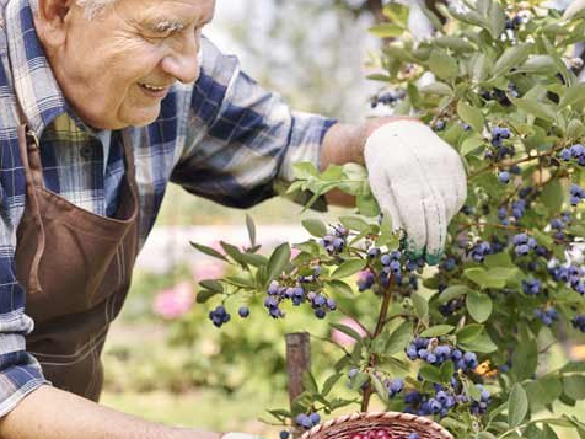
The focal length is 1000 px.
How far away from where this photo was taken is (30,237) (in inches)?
58.3

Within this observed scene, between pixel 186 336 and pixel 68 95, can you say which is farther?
pixel 186 336

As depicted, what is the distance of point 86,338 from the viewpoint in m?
1.66

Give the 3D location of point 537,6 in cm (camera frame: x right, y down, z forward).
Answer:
(43, -37, 173)

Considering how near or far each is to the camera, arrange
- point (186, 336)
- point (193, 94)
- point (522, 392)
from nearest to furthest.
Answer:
1. point (522, 392)
2. point (193, 94)
3. point (186, 336)

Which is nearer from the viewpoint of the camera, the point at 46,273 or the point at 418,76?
the point at 46,273

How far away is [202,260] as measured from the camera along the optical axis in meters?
5.74

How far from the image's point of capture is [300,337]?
5.60 feet

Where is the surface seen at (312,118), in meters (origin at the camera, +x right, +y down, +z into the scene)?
(0.04, -0.19, 1.86)

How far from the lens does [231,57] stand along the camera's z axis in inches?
72.5

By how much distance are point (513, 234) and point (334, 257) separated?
1.36 ft

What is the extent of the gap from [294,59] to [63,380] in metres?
8.20

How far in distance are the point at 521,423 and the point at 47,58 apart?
0.90 metres

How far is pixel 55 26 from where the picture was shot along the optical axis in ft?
4.85

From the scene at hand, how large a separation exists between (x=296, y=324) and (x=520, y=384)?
8.49 feet

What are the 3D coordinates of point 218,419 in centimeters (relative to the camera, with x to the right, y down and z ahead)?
(-29, 77, 387)

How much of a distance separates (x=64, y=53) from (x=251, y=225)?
38 centimetres

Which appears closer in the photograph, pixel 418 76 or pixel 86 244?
pixel 86 244

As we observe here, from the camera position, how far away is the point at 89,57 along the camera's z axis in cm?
146

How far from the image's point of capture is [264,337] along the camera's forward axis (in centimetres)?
422

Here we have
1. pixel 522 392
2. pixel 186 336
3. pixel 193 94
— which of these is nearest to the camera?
pixel 522 392

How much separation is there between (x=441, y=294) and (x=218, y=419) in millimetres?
2477

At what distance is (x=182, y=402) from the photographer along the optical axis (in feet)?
14.2
